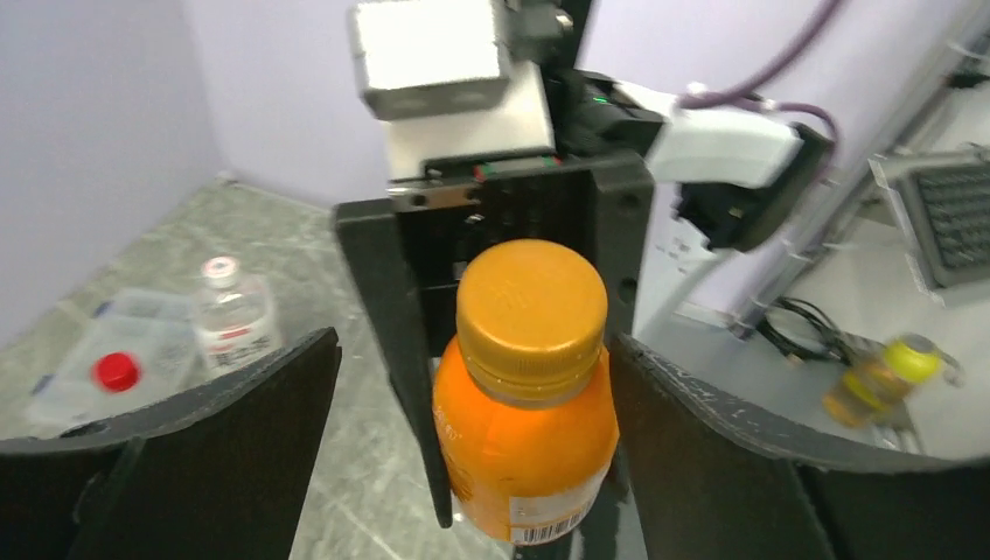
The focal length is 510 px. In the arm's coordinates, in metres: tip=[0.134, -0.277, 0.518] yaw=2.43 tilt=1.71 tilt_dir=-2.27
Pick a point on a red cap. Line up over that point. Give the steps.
Red cap: at (118, 371)
Where the gripper would land: (473, 342)
Error right in the picture ≈ -0.271 m
Error up in the picture ≈ 0.155 m, ignoring height (the point only appears below the landing spot because of the viewpoint)
Picture right, in the arm's axes = (cos(yaw), sin(yaw)) = (cos(2.43), sin(2.43)) = (-0.757, 0.653)
Picture up, in the arm's axes = (-sin(yaw), cos(yaw)) = (-0.653, -0.757)
Move = error right × picture right + error up × picture up = -0.271 × (-0.757, 0.653) + 0.155 × (-0.653, -0.757) = (0.104, -0.294) m
New position = tip + move = (0.134, -0.277) + (0.104, -0.294) = (0.238, -0.571) m
Length of the move = √(0.104² + (-0.294)²) = 0.312 m
Lined up to begin with (within 0.02 m)? 0.312 ≥ 0.02, so no
